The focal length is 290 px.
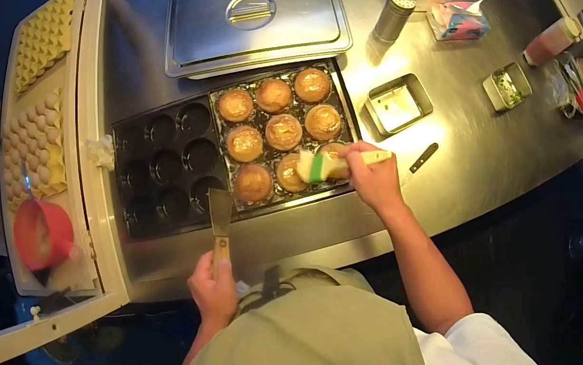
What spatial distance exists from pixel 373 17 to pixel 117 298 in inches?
39.30

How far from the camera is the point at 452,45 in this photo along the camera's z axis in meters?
0.639

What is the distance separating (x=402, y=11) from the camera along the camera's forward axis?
50.7 centimetres

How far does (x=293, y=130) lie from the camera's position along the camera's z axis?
0.593m

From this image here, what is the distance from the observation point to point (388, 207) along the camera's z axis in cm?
41.2

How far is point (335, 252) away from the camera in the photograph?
751 mm

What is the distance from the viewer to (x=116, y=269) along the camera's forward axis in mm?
611

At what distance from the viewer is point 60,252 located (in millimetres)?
441

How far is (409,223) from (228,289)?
28.7 cm

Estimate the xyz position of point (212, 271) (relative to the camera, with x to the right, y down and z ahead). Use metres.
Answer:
(-0.130, 0.150, 0.461)

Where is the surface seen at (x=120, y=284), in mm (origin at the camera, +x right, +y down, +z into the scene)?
(-419, 266, 610)

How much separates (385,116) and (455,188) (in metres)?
0.244

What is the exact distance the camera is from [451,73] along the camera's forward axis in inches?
25.17

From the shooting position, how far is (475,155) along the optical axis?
2.029 feet

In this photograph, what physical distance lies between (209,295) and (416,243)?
12.48 inches

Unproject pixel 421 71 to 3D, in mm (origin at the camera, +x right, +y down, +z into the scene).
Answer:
(341, -280, 670)
